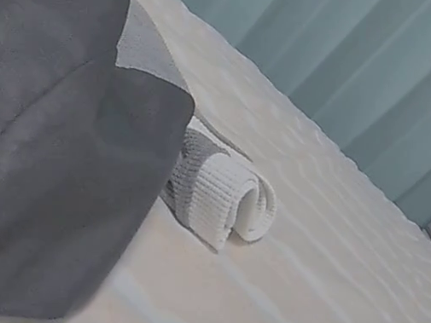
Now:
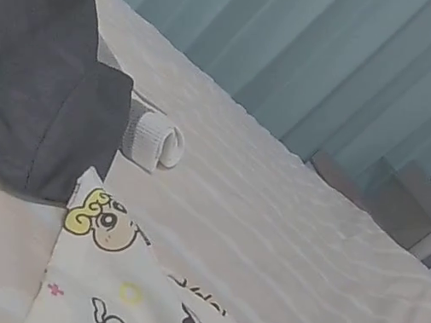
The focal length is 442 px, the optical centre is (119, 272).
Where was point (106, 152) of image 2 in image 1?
[120, 217]
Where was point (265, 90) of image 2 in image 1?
[379, 144]
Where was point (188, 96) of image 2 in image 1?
[288, 143]
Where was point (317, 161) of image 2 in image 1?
out of view
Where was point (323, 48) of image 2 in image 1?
out of view
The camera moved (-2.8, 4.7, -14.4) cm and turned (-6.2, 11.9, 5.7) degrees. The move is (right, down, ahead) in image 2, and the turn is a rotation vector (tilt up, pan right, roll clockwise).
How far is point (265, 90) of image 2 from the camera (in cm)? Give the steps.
In image 1: (379, 144)
Lens distortion: too large to triangulate
Depth by eye ≈ 128.1 cm
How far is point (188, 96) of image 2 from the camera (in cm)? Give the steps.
In image 1: (288, 143)
Lens distortion: too large to triangulate
Depth by eye ≈ 69.8 cm
